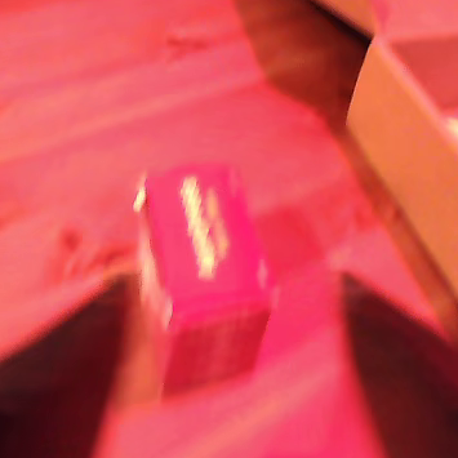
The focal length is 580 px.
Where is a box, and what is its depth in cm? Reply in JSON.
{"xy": [208, 290], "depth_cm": 21.2}
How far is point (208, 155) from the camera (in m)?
0.354
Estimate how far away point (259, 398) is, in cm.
25.5
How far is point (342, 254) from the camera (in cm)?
31.3
